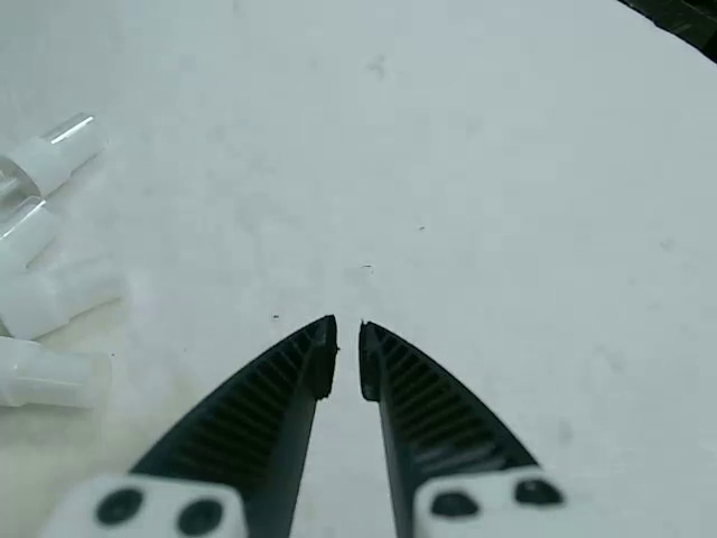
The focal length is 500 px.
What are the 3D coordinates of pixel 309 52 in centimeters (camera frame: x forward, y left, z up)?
(31.6, 3.8, 13.5)

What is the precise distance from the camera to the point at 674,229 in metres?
0.271

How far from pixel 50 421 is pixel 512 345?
7.09 inches

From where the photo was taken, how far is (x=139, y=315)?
0.204 metres

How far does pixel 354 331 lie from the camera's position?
214 millimetres

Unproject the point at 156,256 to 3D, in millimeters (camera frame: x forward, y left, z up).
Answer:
(221, 93, 6)

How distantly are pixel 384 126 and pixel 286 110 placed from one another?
56 mm

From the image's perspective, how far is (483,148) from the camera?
0.946ft

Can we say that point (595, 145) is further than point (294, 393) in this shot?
Yes

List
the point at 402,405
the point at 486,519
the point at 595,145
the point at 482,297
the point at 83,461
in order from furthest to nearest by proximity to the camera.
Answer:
1. the point at 595,145
2. the point at 482,297
3. the point at 83,461
4. the point at 402,405
5. the point at 486,519

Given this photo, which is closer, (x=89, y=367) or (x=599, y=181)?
(x=89, y=367)

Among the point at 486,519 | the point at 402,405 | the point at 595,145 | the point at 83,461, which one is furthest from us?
the point at 595,145

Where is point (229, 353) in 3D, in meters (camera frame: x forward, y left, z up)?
(0.201, 0.056, -0.033)

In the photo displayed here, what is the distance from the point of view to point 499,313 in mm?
227

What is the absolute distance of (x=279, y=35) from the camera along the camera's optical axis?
321mm

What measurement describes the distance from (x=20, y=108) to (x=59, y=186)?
60 millimetres

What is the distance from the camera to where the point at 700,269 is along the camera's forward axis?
257mm

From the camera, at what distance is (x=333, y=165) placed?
0.265 metres

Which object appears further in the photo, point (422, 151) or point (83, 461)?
point (422, 151)

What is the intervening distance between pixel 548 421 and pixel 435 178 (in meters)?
0.134

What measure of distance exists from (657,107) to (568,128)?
2.97 inches

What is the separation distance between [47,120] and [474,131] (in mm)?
227

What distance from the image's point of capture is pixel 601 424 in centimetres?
20.4
